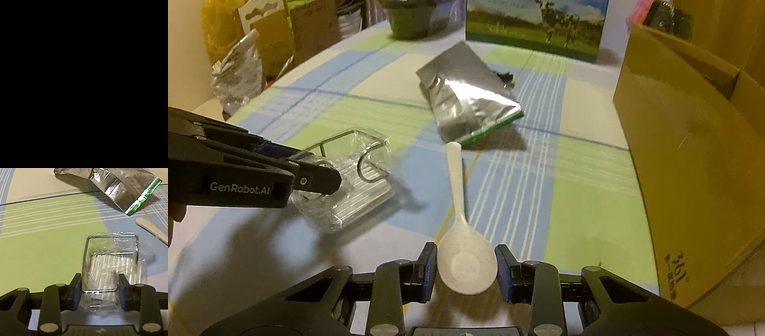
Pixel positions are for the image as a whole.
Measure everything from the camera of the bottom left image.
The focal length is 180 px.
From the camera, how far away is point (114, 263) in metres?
0.166

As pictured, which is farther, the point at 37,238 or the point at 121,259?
the point at 37,238

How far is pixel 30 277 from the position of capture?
7.36 inches

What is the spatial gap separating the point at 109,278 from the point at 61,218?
123mm

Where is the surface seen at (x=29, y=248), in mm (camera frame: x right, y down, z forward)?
(-68, -4, 211)

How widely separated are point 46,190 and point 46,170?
0.076 m

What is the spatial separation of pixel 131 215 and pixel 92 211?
0.187ft

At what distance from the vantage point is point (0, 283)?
18.2cm

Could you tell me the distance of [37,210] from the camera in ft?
0.830

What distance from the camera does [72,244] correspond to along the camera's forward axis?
0.214m

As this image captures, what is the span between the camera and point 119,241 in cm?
17.4

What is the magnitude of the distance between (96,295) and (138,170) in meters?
0.202

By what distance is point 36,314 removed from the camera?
0.517 feet

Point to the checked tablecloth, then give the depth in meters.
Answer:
(10, 231), 0.228 meters

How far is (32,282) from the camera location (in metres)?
0.184

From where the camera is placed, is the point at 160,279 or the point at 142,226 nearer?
the point at 160,279

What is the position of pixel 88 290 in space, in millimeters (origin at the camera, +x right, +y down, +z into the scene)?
(3, 34, 153)

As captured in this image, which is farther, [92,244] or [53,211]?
[53,211]
